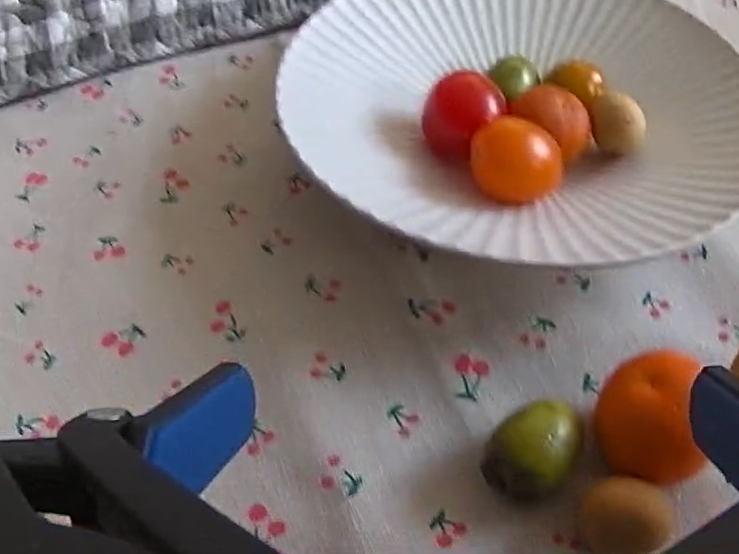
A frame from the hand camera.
Is the cherry-print cloth located at (21, 268) closer to the image's left edge than to its right edge? yes
Swinging the camera right or left would put the orange tomato located at (515, 157) farther from the centre of view. Which is it? left
From the camera's view, a person staring at the red tomato located at (462, 101) hears 'look at the small orange located at (641, 422)'. Which way do they turn, right or left? right
If the robot pushed the red tomato located at (462, 101) sideways toward the small orange located at (641, 422), would it push to the right or left, as seen by the camera? right
